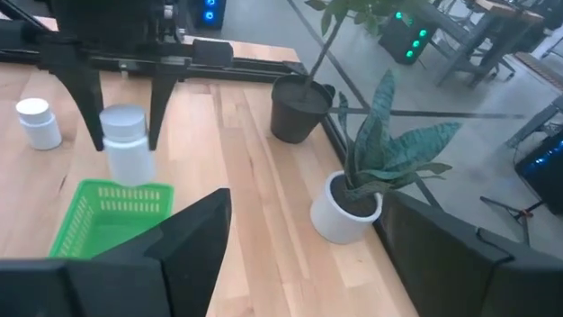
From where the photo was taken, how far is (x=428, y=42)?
3452mm

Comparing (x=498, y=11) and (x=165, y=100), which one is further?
(x=498, y=11)

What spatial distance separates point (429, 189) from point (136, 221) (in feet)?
6.917

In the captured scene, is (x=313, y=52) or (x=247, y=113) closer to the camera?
(x=247, y=113)

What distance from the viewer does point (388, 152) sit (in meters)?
0.400

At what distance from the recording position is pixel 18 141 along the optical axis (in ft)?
1.441

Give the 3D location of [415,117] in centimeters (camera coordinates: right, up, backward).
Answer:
(128.4, 39.1, -278.3)

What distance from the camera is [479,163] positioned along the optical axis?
8.275 ft

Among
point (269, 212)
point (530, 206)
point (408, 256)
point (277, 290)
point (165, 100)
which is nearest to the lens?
point (408, 256)

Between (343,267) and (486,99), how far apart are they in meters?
3.969

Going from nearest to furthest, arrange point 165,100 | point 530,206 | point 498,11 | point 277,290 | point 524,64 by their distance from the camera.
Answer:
1. point 165,100
2. point 277,290
3. point 530,206
4. point 498,11
5. point 524,64

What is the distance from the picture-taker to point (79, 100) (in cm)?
23.8

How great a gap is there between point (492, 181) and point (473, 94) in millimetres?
1653

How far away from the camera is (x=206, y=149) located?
1.767ft

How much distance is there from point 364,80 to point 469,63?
4.433ft

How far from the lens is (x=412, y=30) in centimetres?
342.4

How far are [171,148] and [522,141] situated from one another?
3.459 meters

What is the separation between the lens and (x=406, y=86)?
10.458 ft

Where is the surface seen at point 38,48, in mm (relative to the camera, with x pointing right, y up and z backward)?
(-183, 83, -214)

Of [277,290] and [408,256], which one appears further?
[277,290]

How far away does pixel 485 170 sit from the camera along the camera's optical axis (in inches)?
97.06

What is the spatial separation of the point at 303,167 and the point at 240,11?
10.187 ft

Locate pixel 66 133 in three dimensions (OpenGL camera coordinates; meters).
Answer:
(-0.358, 0.041, -0.474)
